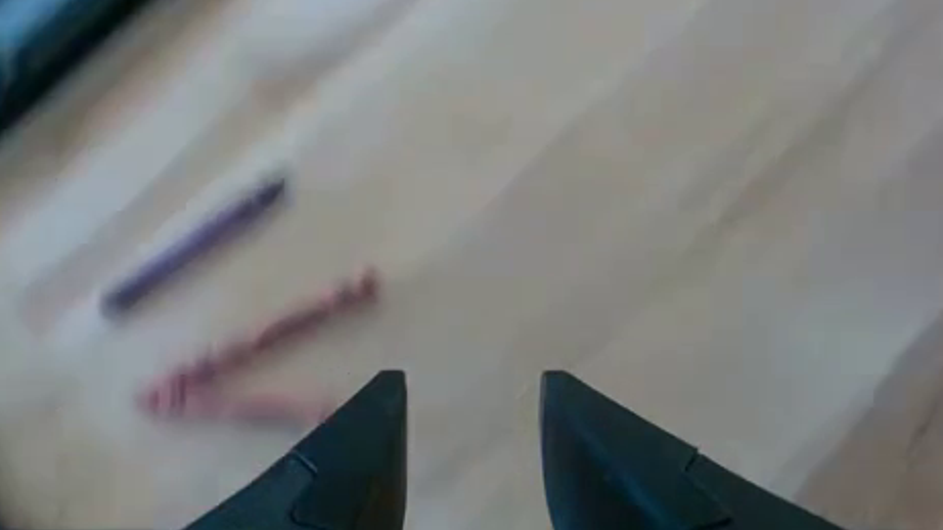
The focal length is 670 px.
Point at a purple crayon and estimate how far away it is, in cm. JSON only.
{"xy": [236, 219], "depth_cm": 27.4}
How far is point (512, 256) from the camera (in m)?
0.248
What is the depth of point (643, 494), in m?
0.067
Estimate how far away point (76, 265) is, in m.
0.286
